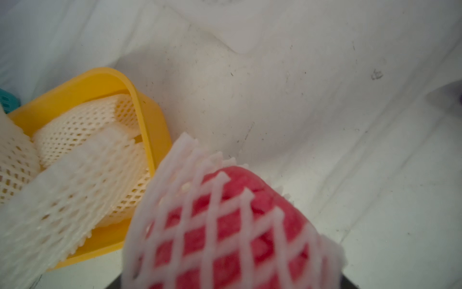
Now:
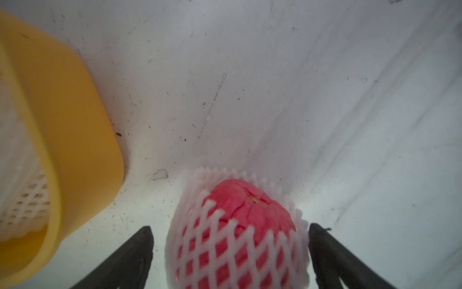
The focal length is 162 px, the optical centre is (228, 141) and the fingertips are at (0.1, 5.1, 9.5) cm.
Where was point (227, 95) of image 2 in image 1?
[254, 136]
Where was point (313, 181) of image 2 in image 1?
[320, 205]
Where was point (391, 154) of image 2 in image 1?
[384, 187]
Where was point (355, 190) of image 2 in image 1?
[355, 216]
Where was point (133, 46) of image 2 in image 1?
[193, 102]
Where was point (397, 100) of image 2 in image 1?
[385, 146]
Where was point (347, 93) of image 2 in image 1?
[344, 139]
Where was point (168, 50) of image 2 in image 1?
[216, 105]
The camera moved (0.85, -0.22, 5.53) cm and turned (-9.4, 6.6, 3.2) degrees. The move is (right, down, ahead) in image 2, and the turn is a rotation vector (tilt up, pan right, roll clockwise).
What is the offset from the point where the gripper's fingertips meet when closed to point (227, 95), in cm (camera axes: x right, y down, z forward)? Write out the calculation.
In image 1: (254, 136)
Lens distortion: small, but non-square pixels can throw off triangulation
Estimated depth ~ 13.3 cm
Right of the camera ~ 0.0 cm
Down from the camera ~ -3.5 cm
Offset = (right, down, depth) - fingertips = (0.0, -3.5, 13.3) - (0.1, 5.1, 9.5) = (-0.1, -8.6, 3.8) cm
Between the fingers? no
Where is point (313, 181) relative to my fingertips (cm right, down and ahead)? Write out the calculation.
In image 1: (320, 205)
Lens distortion: small
Without the rotation = (320, 205) rotated by (9.4, -6.6, -3.2) degrees = (296, 169)
Disparity in x = 296 - 313 = -17 px
Pixels from centre = 296 - 228 = 68 px
Depth = (focal length * move right - pixels from centre * move ahead) / disparity = (162 * 0.85 - 68 * 5.53) / (-17) = (137.7 - 376.04) / (-17) = -238.34 / (-17) = 14.0 cm
Right of the camera ~ 7.4 cm
Down from the camera ~ 3.3 cm
Offset = (right, down, depth) - fingertips = (7.4, 3.3, 14.0) - (0.1, 5.1, 9.5) = (7.3, -1.8, 4.5) cm
Between the fingers? no
